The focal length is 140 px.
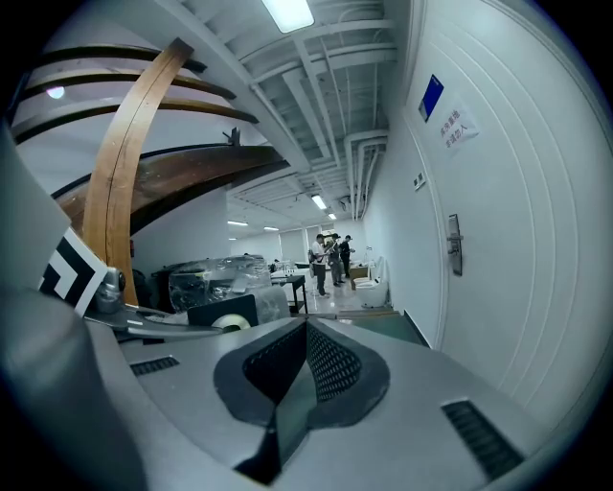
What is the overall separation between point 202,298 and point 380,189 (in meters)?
2.819

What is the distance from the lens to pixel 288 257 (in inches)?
210.92

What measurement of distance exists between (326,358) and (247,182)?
2.739m

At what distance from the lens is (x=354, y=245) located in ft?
15.315

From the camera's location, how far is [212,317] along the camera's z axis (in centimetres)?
13.3

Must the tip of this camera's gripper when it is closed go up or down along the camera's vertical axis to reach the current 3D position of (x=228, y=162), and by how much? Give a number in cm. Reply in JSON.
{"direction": "up", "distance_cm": 64.9}

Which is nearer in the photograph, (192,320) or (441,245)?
(192,320)

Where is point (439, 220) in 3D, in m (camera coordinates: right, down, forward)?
(0.867, -0.177, 0.743)

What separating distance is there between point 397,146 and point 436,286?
1367 mm

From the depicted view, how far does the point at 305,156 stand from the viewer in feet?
6.117

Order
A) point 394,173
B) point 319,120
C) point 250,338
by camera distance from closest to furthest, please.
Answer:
point 250,338
point 319,120
point 394,173

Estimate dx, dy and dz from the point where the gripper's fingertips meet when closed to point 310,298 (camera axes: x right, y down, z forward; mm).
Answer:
(129, 1247, 3445)

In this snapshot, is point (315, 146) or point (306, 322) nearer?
point (306, 322)

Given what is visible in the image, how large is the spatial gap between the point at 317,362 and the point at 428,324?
150.3cm

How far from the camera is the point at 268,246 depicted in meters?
5.155

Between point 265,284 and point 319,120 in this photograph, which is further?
point 319,120

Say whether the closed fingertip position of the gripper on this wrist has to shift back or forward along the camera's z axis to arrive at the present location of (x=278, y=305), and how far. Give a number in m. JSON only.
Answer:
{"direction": "forward", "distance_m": 0.122}

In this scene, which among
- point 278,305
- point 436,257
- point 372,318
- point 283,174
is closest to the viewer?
point 278,305

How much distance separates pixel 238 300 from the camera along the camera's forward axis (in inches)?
6.51

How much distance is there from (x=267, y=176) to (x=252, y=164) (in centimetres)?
122.1

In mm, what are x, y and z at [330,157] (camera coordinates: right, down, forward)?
(371, -1332, 1947)

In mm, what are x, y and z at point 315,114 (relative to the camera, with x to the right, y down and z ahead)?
(94, -1294, 1126)

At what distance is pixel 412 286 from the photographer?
1.410 m

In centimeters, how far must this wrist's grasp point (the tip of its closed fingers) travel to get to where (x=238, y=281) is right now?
82.6

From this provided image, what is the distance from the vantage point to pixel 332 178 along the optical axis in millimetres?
3124

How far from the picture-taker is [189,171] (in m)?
0.591

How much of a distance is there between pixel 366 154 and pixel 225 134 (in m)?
2.912
